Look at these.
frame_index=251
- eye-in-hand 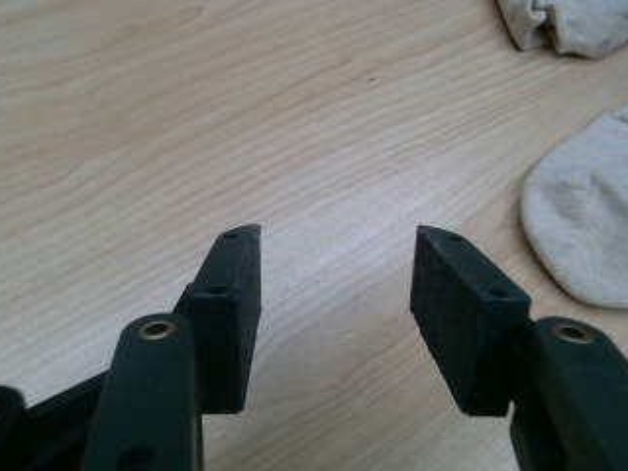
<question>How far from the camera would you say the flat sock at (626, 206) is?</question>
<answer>0.187 metres.</answer>
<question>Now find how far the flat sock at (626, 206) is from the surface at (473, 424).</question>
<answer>0.120 metres.</answer>
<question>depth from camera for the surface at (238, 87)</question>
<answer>0.226 metres.</answer>
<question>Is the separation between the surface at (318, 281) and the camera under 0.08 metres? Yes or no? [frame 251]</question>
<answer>No.</answer>
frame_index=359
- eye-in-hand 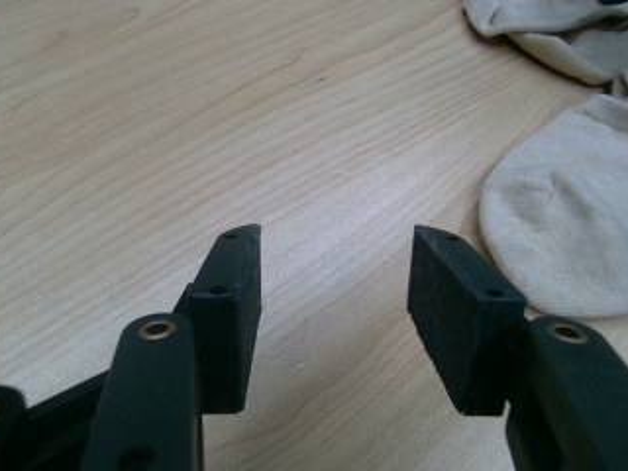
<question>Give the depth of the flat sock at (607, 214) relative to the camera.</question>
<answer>0.170 metres.</answer>
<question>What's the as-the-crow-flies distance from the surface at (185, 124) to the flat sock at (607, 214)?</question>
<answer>0.182 metres.</answer>
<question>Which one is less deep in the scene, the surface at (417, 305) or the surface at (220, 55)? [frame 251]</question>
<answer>The surface at (417, 305).</answer>
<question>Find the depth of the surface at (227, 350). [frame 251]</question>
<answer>0.076 metres.</answer>
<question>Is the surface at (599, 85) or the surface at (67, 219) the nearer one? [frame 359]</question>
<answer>The surface at (67, 219).</answer>
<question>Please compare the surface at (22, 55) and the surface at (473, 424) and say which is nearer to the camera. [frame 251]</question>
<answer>The surface at (473, 424).</answer>
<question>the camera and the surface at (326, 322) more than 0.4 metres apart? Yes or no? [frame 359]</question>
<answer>No.</answer>
